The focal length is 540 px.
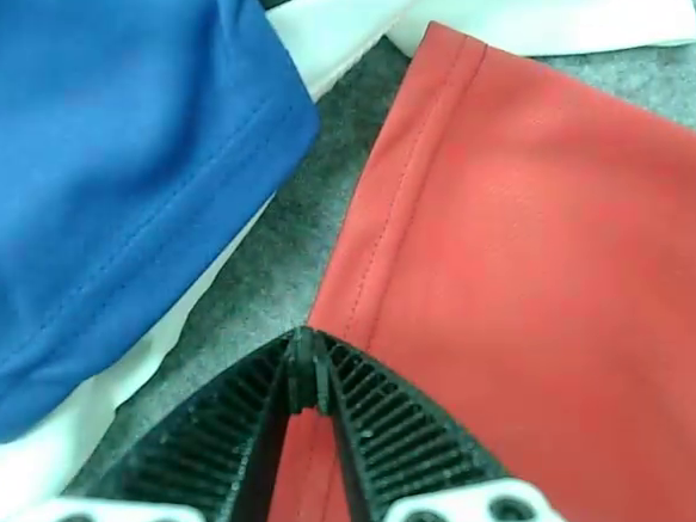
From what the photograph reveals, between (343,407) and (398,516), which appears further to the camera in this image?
(343,407)

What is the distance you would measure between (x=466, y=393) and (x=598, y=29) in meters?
0.119

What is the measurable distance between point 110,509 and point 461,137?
12.6cm

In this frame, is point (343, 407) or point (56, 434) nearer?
point (343, 407)

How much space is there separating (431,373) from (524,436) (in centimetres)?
2.9

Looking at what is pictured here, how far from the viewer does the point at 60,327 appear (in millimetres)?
113

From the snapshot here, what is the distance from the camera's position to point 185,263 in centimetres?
11.9

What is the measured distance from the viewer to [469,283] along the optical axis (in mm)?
150

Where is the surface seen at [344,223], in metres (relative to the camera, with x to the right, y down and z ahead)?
(-0.001, -0.010, 0.153)

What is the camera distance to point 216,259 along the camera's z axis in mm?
136

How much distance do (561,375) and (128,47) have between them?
0.131 meters

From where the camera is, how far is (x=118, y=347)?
0.119 m

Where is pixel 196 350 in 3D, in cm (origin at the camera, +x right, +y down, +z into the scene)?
(-4.3, 2.5, 15.3)

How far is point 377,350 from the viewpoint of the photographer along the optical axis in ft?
0.477

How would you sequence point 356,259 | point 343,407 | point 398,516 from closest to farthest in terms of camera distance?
point 398,516 < point 343,407 < point 356,259

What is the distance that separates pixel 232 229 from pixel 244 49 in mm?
38

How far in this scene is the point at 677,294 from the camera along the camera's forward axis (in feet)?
0.498

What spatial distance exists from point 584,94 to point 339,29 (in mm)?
76

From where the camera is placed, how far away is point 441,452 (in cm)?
8.8

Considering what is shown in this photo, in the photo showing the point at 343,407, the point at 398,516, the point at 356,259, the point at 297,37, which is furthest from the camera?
the point at 356,259

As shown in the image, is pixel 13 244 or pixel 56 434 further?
pixel 56 434

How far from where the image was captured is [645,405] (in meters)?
0.147

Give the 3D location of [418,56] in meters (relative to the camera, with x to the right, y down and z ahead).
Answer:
(0.021, -0.060, 0.160)
